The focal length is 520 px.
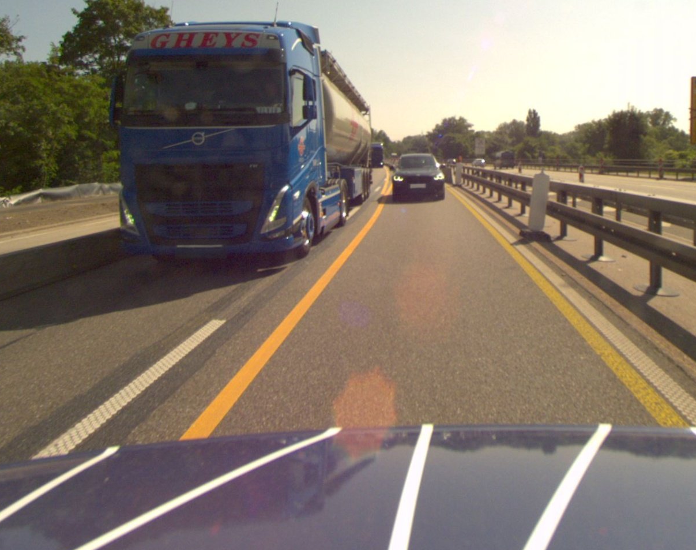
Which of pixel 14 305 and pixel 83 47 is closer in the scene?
pixel 14 305

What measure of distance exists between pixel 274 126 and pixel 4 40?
16297 mm

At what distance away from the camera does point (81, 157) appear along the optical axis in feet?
87.9

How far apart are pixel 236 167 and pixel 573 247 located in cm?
577

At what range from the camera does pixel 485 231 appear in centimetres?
1053

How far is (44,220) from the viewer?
51.5ft

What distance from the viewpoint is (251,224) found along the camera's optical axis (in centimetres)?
739

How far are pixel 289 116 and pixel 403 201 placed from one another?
12.0m

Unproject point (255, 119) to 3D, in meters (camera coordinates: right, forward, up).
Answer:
(-1.22, 7.15, 2.11)

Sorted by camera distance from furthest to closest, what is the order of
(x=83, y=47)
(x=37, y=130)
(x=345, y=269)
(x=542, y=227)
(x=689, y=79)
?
(x=689, y=79) > (x=83, y=47) > (x=37, y=130) > (x=542, y=227) > (x=345, y=269)

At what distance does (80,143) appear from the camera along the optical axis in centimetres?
2603

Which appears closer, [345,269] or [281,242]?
[281,242]

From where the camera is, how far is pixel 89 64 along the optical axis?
95.0ft

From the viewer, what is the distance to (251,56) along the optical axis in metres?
7.14

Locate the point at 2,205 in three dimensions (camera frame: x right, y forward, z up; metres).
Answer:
(-12.19, 20.98, 2.72)

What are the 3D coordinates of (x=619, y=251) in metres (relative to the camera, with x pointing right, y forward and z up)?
(4.88, 8.88, 0.35)

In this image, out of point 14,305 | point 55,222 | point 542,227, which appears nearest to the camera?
point 14,305

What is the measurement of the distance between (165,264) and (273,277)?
6.15 feet

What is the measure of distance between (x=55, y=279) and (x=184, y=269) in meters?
1.65

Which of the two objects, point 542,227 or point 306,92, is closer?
point 306,92

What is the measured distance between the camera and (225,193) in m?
7.30

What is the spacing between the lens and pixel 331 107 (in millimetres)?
10586

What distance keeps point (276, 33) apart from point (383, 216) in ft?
24.9
